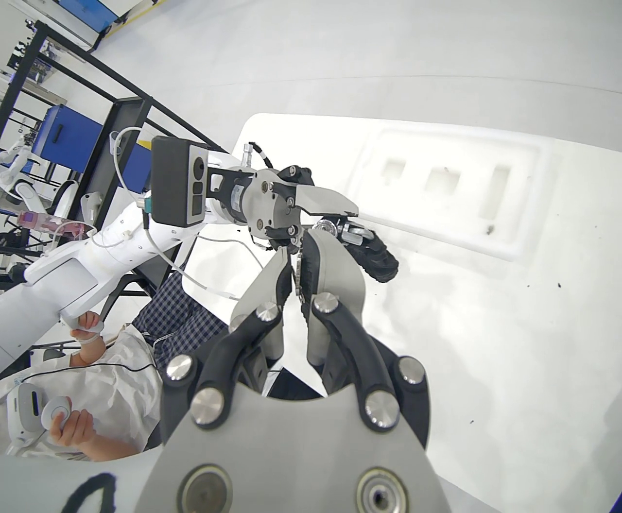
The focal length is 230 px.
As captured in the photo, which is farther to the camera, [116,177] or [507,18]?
[507,18]

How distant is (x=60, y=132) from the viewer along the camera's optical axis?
1430 mm

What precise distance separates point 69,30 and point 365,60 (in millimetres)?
5812

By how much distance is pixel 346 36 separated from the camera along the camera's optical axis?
1409mm

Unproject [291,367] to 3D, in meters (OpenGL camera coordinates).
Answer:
(-0.024, -0.271, -0.502)

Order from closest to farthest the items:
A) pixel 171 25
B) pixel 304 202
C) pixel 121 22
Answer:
pixel 304 202 → pixel 171 25 → pixel 121 22

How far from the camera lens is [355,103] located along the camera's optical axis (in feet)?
4.21

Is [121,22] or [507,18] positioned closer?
[507,18]

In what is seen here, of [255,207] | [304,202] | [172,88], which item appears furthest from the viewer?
[172,88]

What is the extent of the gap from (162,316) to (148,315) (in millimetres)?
55

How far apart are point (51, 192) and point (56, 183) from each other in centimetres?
14.0

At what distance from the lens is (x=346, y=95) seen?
52.02 inches

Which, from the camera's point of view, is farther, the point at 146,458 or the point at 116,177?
the point at 116,177

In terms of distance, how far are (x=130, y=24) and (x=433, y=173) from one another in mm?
5973

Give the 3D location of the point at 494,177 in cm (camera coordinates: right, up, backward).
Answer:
(32.8, 11.5, -37.5)

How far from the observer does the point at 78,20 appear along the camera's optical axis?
3.64 meters

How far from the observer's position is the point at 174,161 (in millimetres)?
176

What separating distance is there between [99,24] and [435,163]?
649.9 centimetres

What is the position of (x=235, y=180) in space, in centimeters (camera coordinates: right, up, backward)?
(-8.1, 7.7, -27.8)

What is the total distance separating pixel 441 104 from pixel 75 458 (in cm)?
182.3

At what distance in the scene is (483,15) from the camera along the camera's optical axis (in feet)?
3.38

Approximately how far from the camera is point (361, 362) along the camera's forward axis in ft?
0.22

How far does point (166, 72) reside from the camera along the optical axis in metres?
2.51
